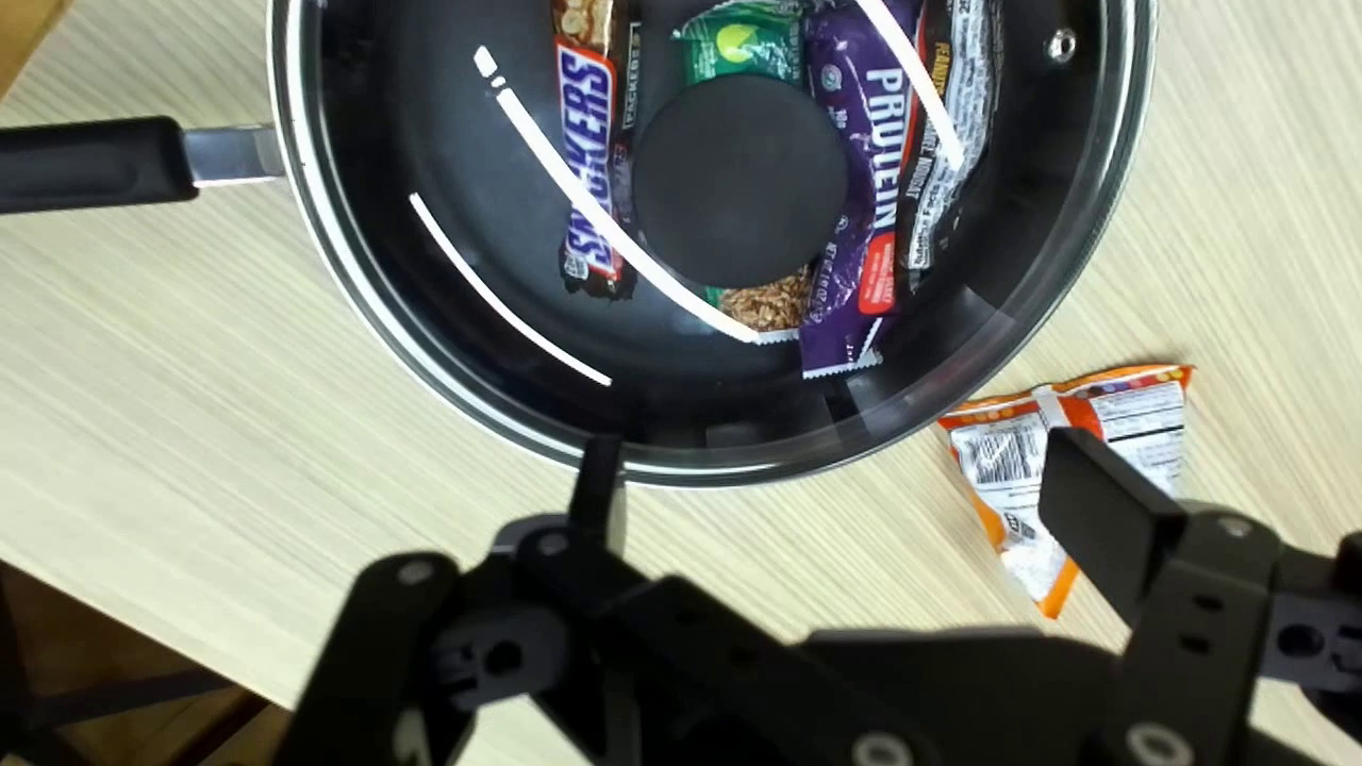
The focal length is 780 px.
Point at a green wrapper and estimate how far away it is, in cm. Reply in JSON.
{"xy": [745, 38], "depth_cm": 26.5}
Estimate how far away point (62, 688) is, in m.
1.43
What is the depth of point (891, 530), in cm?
42.5
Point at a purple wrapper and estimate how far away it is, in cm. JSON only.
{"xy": [863, 92], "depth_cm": 27.1}
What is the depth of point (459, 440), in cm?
37.9
